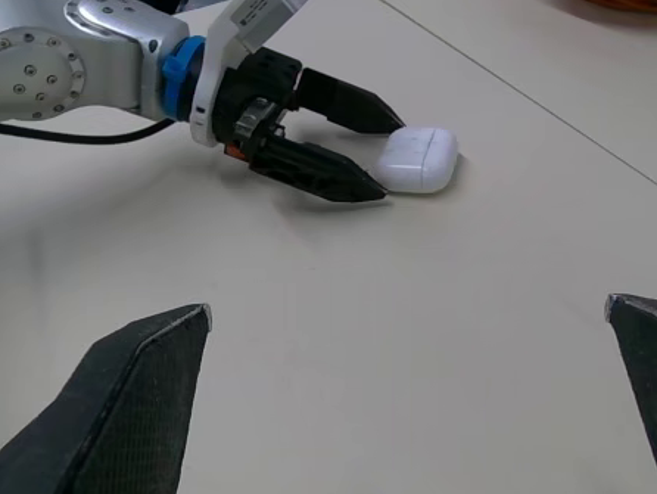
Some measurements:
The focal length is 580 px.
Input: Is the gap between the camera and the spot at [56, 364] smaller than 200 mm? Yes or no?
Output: no
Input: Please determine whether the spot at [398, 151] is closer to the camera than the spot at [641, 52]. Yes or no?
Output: yes
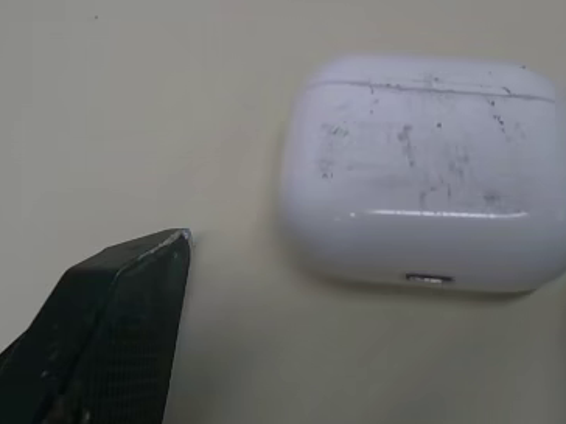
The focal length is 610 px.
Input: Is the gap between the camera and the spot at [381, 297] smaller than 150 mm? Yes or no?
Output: yes
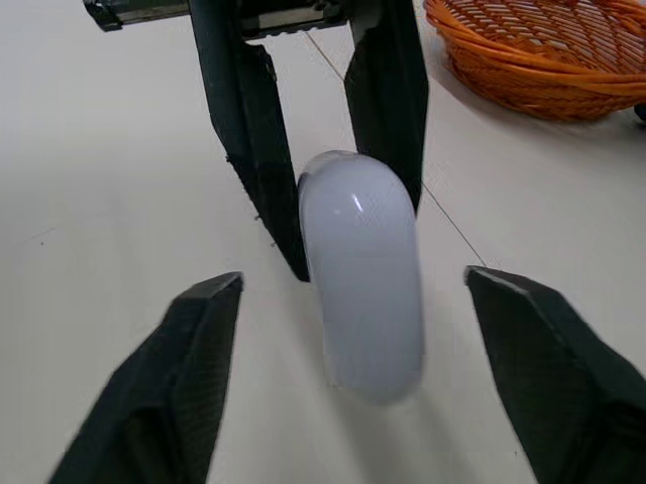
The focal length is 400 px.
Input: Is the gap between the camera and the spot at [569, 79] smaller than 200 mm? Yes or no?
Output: no
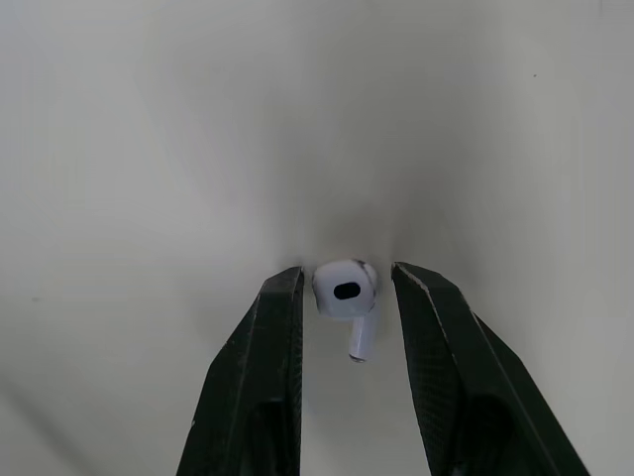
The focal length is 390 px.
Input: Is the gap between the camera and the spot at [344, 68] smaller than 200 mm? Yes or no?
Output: yes
